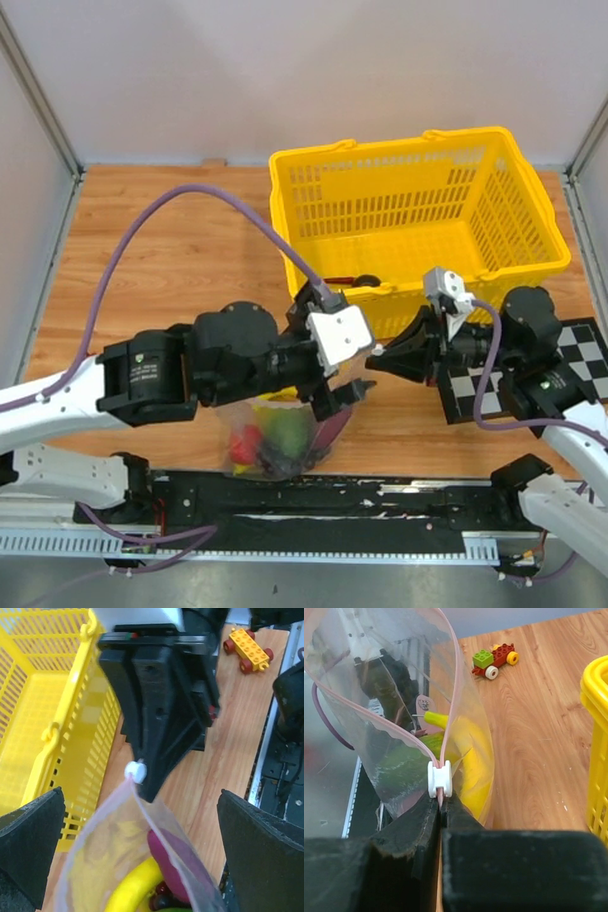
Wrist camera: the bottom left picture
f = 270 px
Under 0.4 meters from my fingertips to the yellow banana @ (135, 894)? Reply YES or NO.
YES
